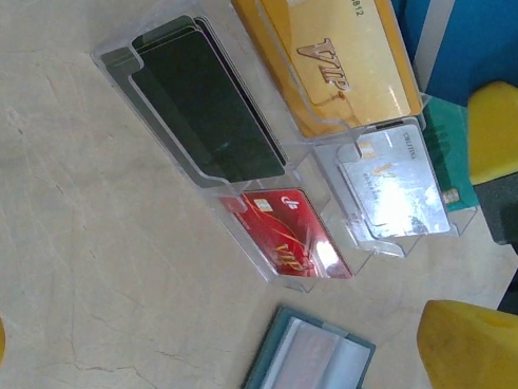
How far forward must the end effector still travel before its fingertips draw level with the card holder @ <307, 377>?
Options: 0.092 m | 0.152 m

0.152 m

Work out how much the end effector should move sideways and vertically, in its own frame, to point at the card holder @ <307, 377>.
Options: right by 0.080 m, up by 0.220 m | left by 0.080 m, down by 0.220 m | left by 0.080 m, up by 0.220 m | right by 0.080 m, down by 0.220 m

right by 0.080 m, down by 0.220 m

